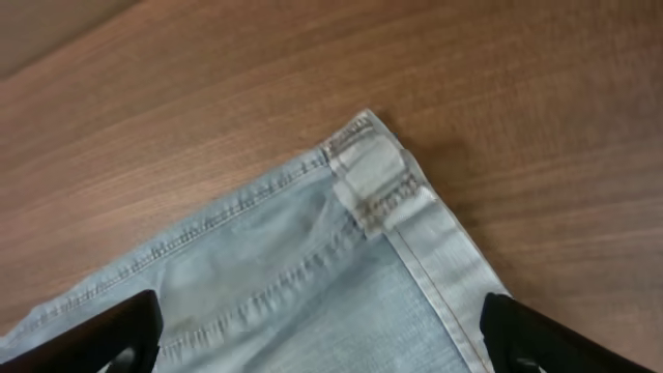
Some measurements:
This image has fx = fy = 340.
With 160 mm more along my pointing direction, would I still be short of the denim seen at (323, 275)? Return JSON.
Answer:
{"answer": false}
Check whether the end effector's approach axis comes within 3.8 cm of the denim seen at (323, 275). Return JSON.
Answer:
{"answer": false}
